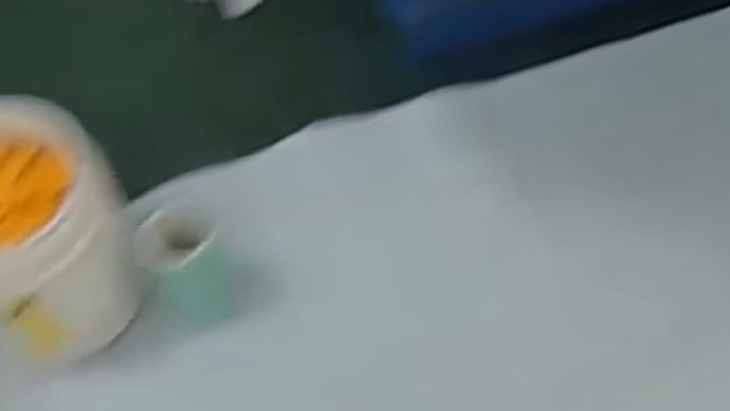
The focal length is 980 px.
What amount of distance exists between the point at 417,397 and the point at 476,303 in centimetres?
6.0

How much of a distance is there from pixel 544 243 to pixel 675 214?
0.072 m

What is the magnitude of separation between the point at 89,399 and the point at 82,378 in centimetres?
1.1

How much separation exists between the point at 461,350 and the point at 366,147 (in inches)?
5.12

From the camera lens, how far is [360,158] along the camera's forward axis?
0.551 metres

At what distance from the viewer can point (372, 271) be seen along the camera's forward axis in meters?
0.522

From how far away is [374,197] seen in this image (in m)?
0.541

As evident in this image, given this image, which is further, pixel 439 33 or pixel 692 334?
pixel 439 33

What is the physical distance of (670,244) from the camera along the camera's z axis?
51.3 centimetres

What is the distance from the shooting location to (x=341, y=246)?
52.9cm

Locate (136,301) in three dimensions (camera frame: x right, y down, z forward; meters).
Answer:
(-0.118, 0.051, 0.514)

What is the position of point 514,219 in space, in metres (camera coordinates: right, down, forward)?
(0.081, 0.008, 0.531)

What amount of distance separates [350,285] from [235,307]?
0.201 feet

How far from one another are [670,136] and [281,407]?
26.0cm

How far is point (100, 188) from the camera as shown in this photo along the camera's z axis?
1.618 feet

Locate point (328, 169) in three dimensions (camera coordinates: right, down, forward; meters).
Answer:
(-0.020, -0.019, 0.550)

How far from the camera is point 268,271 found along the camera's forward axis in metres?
0.524

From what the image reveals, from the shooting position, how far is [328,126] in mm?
566

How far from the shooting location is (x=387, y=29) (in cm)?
58.9
